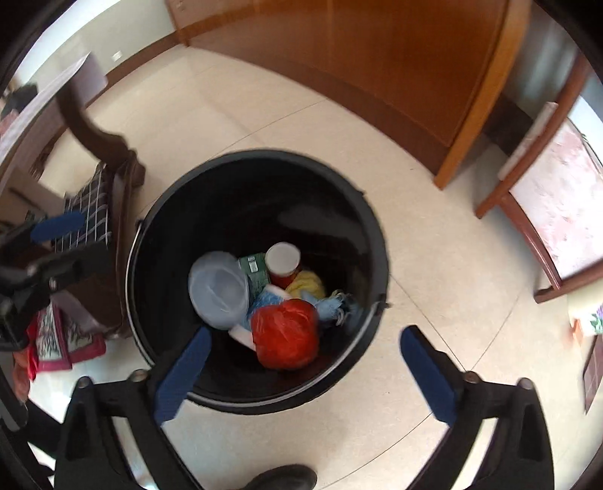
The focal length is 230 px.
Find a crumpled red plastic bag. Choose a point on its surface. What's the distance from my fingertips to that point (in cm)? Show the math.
Where the fingertips would meet: pixel (306, 323), depth ≈ 12.9 cm
Crumpled red plastic bag: pixel (286, 334), depth ≈ 21.8 cm
Ahead = object depth − fingertip depth = 21.8 − 12.9 = 8.9 cm
Right of the fingertips ≈ -1.8 cm
Down from the fingertips ≈ 3.6 cm
Straight-line distance = √(ahead² + right² + down²) = √(8.9² + (-1.8)² + 3.6²) = 9.8 cm
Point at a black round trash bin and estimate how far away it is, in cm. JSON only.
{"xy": [143, 241], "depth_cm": 19.6}
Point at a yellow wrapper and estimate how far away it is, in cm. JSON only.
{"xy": [307, 285], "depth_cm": 33.9}
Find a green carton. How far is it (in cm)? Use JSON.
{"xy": [254, 270], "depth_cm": 33.5}
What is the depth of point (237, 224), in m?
0.30
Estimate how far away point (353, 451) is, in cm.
30.4
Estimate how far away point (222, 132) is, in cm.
58.4
